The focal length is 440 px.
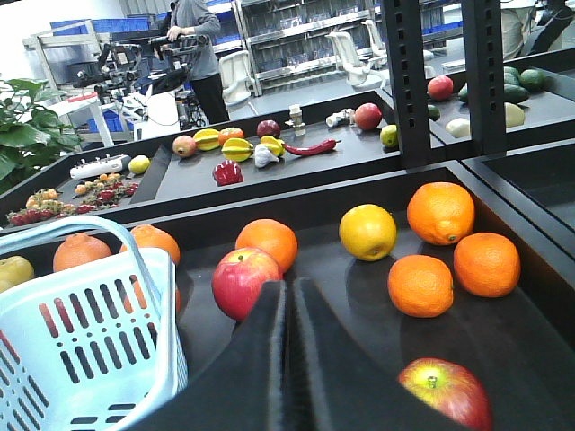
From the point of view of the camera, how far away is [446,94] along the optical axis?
4.796 ft

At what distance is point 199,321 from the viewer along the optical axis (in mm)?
619

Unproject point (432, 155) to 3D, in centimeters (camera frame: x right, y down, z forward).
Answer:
(27.4, -8.7, 84.3)

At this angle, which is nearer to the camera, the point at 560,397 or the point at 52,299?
the point at 560,397

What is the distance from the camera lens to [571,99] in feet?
3.501

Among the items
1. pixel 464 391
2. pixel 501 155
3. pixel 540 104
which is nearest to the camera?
pixel 464 391

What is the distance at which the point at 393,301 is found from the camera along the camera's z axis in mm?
545

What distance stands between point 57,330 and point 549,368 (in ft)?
1.748

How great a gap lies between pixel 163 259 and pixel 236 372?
429 mm

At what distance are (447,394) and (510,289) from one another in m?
0.229

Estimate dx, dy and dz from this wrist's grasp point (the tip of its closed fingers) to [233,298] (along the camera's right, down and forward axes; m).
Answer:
(-0.067, 0.091, 0.434)

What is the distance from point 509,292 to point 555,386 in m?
0.144

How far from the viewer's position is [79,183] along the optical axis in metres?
1.500

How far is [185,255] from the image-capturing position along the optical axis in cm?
84.2

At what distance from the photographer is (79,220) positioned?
1.331ft

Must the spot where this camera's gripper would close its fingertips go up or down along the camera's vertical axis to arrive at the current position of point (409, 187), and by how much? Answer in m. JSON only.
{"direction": "up", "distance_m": 0.056}

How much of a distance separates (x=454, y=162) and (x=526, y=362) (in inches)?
16.27

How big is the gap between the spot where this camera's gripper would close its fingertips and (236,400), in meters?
0.056

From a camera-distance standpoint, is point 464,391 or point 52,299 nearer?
point 464,391

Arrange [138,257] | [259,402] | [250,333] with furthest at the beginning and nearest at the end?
[138,257]
[250,333]
[259,402]

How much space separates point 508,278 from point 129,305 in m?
0.440

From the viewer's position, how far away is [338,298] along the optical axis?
0.575 metres

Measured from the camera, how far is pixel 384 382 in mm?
72

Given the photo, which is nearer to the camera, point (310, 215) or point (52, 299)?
point (52, 299)

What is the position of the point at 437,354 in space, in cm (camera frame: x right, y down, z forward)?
(15.8, 16.0, 47.1)

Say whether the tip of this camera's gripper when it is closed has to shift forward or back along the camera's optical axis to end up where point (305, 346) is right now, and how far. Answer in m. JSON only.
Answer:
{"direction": "back", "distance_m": 0.036}

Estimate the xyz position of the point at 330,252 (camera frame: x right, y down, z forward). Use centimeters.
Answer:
(7.0, 8.3, 72.2)
